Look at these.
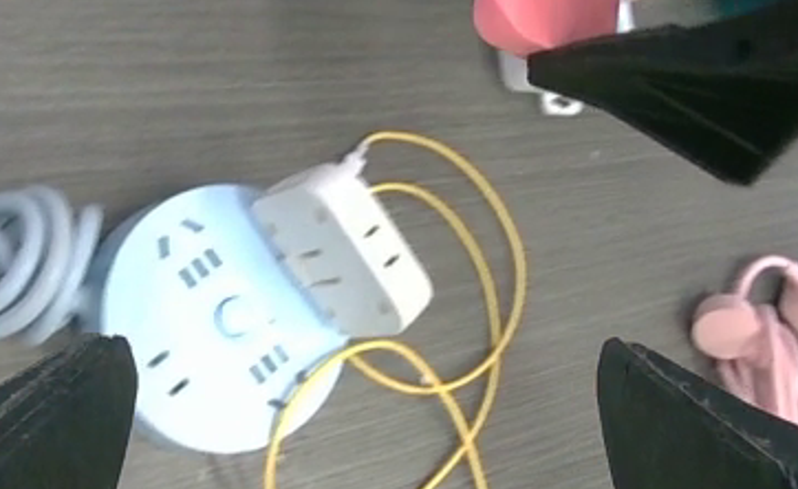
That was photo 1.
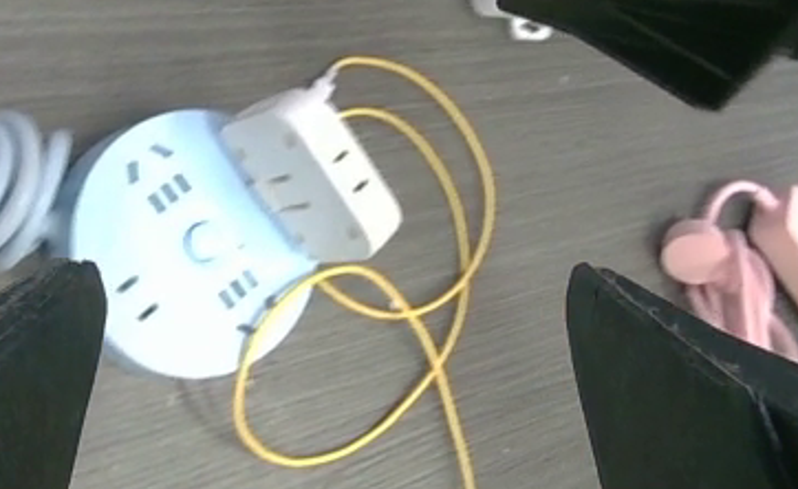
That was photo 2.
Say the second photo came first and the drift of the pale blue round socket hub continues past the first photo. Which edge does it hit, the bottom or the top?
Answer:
the bottom
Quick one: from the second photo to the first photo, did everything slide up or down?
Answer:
down
